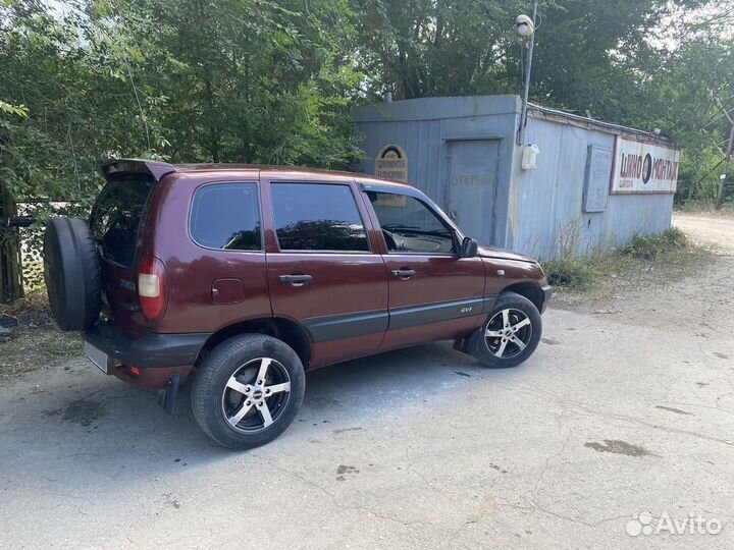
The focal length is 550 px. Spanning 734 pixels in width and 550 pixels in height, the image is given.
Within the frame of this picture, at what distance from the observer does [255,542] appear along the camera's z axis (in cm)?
272

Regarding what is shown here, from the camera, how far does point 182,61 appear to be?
626cm

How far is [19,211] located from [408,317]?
4.53 metres

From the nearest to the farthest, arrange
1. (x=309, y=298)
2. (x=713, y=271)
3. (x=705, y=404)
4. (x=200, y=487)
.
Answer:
(x=200, y=487) → (x=309, y=298) → (x=705, y=404) → (x=713, y=271)

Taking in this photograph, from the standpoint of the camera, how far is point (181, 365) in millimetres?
3322

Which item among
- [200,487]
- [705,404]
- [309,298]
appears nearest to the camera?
[200,487]

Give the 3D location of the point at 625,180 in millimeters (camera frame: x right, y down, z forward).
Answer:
(5455, -1990, 11609)

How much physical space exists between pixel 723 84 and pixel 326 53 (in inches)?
406

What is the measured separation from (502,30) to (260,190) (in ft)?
26.0

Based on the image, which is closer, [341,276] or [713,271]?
[341,276]

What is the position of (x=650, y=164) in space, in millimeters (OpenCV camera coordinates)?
(6549, -2551, 12688)

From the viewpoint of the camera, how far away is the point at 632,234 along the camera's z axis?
41.6 ft

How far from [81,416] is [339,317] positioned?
2064 mm

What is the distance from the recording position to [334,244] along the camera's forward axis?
13.0 feet

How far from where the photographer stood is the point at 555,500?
10.2 ft

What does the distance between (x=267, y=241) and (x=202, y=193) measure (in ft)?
1.67

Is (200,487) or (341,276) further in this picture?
(341,276)

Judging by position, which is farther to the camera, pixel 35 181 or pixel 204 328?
pixel 35 181

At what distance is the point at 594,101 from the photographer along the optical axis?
11.8 m

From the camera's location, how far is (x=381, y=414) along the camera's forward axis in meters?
4.20

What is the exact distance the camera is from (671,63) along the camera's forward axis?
12.1 meters

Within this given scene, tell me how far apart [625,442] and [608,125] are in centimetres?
836

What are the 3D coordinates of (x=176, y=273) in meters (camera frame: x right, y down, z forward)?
(-1.11, -0.01, 3.20)
